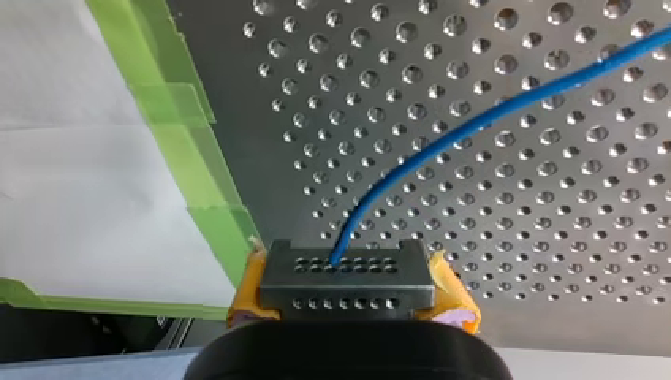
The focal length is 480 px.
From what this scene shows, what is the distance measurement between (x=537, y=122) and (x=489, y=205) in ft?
0.190

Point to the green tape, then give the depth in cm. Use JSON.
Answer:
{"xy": [170, 108], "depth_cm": 26.3}

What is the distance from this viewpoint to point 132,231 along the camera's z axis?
14.11 inches

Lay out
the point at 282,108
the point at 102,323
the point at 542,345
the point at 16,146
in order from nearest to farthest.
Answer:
the point at 282,108 → the point at 16,146 → the point at 542,345 → the point at 102,323

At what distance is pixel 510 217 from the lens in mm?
270

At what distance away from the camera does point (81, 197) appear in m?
0.347

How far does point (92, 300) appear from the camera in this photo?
0.461 m

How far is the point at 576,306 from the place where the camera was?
1.033 feet

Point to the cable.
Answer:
(489, 114)

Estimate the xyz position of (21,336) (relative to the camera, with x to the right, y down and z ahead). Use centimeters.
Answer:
(-45.8, 19.3, 69.0)

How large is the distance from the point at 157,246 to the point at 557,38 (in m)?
0.300

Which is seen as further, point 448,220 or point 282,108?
point 448,220

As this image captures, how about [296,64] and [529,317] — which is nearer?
[296,64]

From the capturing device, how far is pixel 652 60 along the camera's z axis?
0.194 metres

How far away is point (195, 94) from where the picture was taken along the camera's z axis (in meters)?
0.252

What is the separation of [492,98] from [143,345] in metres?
0.877

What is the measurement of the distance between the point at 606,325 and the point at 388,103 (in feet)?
0.734

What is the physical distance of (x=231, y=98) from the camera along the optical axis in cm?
25.0

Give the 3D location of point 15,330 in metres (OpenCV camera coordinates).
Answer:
(-0.460, 0.181, 0.680)
